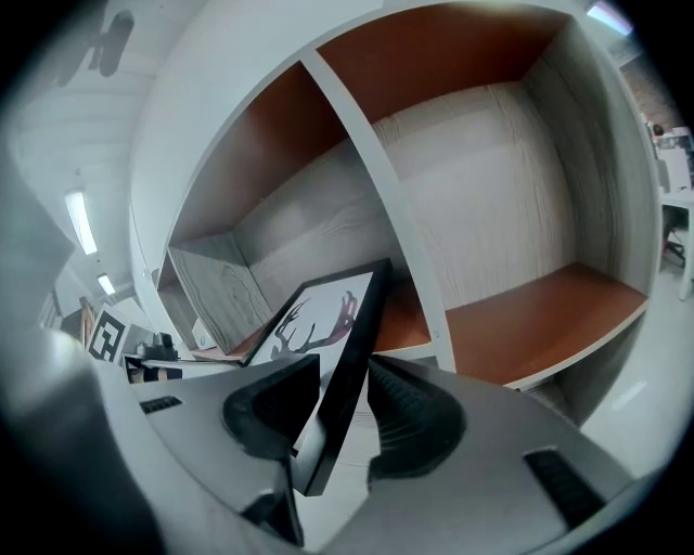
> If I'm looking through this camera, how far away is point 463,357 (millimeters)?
138 millimeters
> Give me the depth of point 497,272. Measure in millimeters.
173 millimeters
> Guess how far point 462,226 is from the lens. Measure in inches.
7 inches
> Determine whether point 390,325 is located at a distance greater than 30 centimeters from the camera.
no
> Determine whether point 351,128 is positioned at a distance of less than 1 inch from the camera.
no
